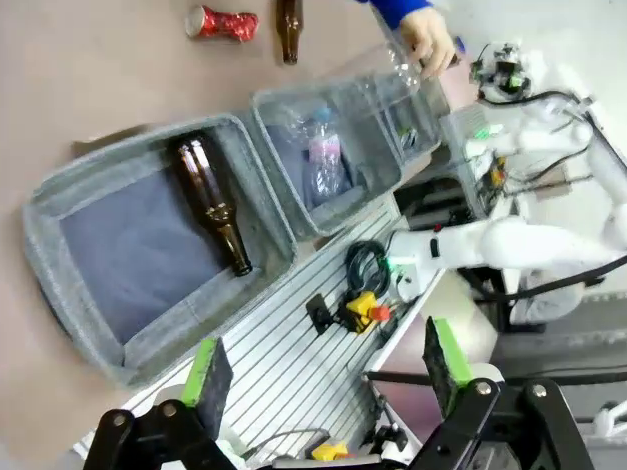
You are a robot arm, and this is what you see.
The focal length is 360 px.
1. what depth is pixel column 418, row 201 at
Roughly 2415 mm.
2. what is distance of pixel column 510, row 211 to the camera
Roughly 2273 mm.
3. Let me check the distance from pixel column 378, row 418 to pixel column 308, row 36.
Roughly 951 mm.
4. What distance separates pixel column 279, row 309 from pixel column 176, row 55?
Roughly 508 mm.
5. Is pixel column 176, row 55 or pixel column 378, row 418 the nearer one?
Pixel column 176, row 55.
